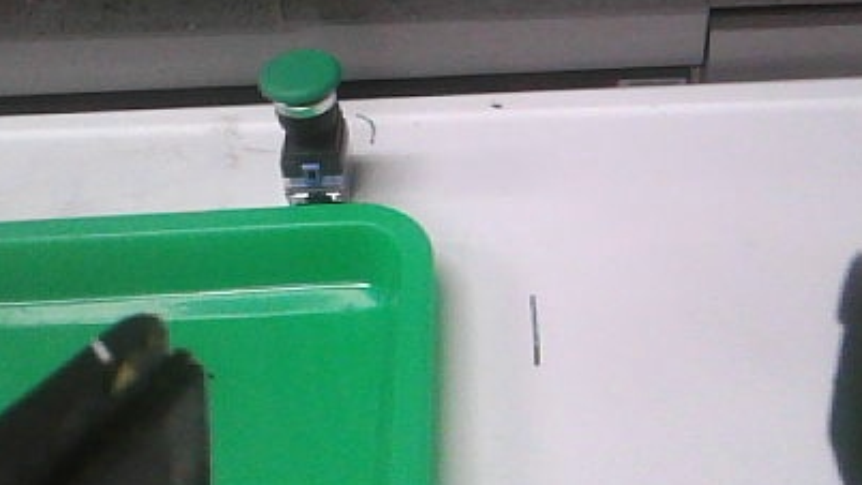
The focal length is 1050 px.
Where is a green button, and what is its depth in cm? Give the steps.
Location: (303, 76)
Edge pixels: (260, 78), (339, 78)
Span in pixels = 339 − 260 = 79 px
Real span ≈ 3.6 cm
Depth = focal length × real span ÷ span in pixels = 1050 × 3.6 ÷ 79 = 47.8 cm
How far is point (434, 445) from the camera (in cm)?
38.3
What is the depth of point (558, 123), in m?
0.570
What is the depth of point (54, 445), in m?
0.086
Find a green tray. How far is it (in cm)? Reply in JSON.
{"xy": [303, 305], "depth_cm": 47.3}
